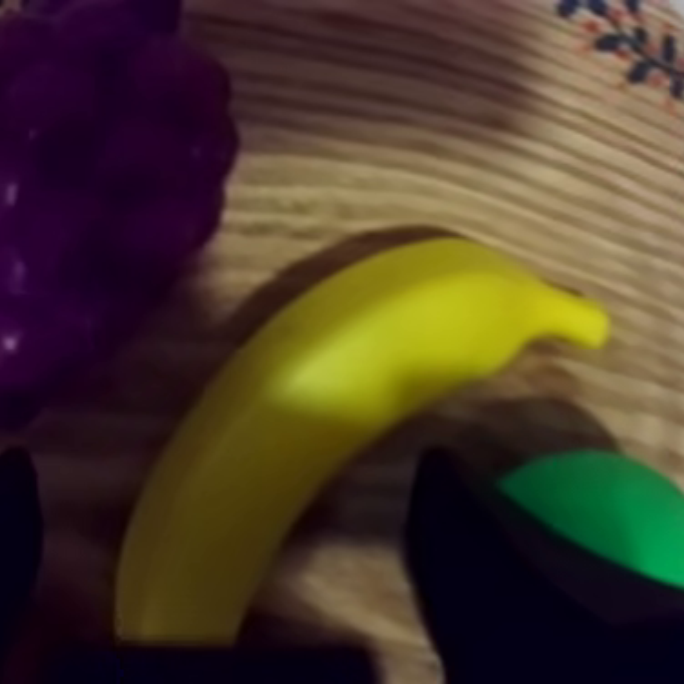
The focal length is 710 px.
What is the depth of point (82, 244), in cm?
11.8
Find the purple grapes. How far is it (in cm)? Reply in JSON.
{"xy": [31, 219], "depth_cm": 11.6}
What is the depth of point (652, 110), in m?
0.149
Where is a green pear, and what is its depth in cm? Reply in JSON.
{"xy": [604, 521], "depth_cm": 12.0}
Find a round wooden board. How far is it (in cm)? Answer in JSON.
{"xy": [386, 111], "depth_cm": 15.5}
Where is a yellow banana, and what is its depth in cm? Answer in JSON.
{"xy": [350, 373], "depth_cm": 13.1}
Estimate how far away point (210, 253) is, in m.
0.161
